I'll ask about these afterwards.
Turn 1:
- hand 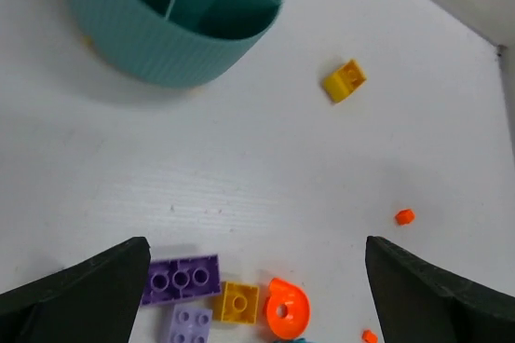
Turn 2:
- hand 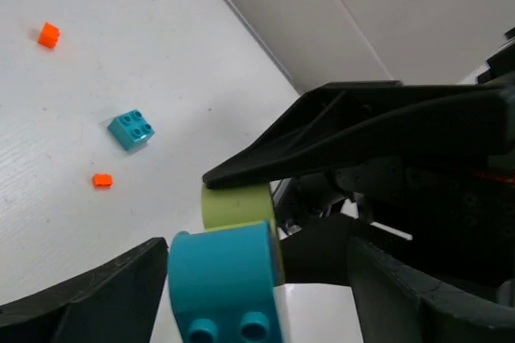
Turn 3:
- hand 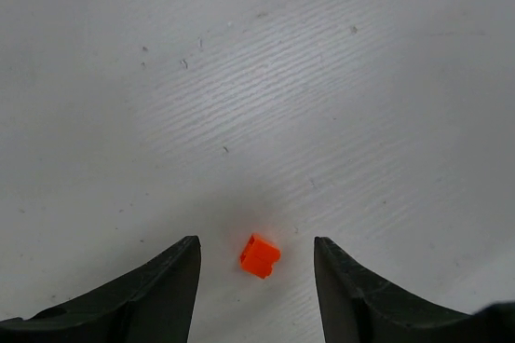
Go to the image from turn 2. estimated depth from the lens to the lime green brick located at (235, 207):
16 centimeters.
